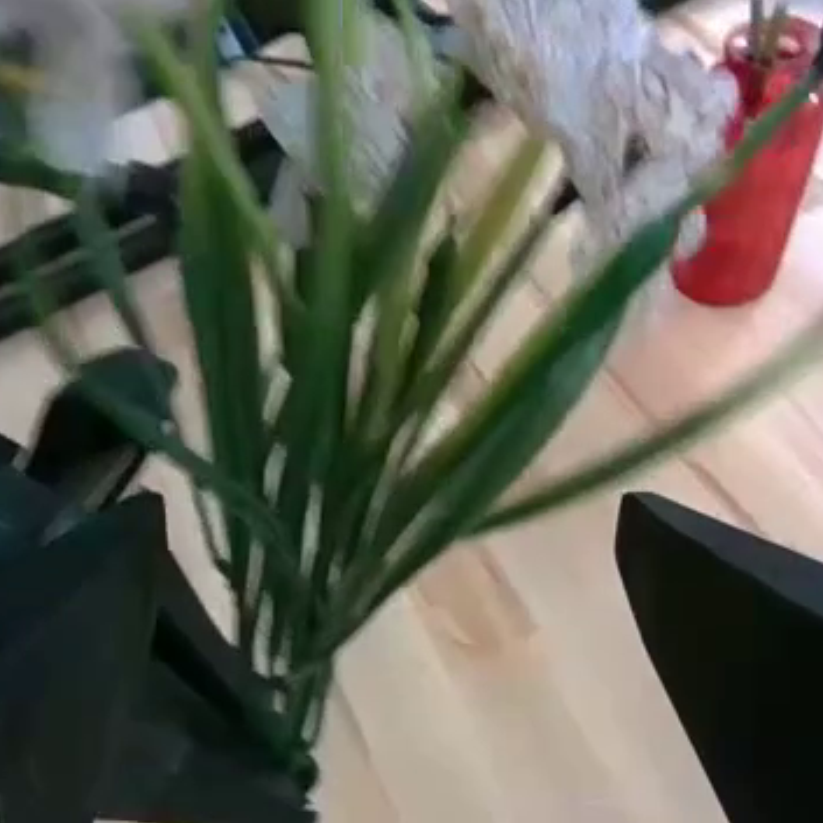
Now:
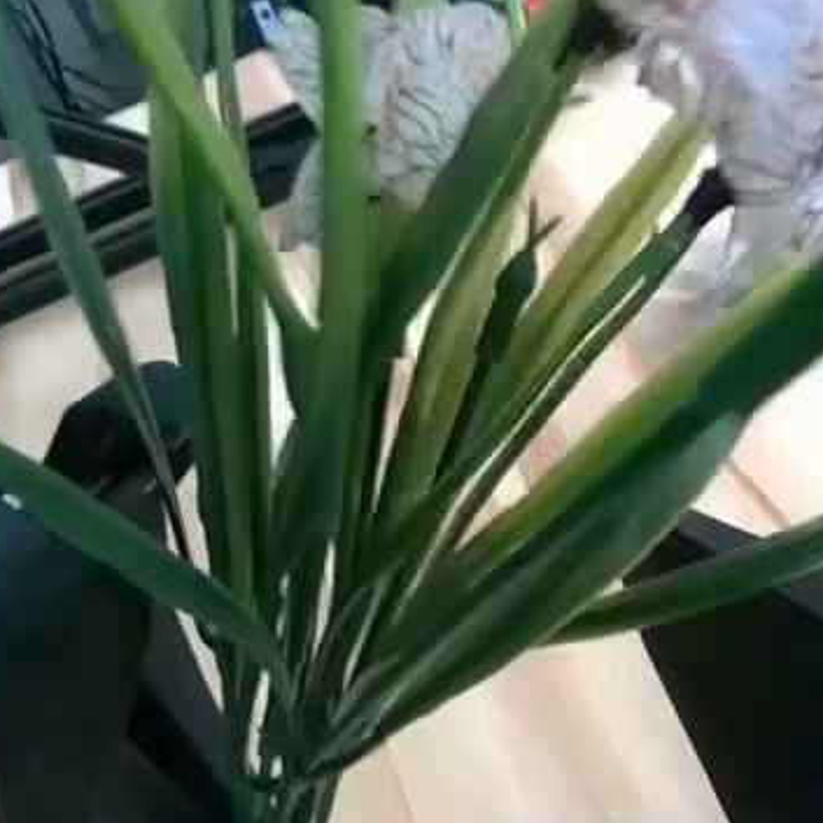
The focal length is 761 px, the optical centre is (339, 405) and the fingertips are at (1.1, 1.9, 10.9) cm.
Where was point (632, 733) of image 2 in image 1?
[606, 724]
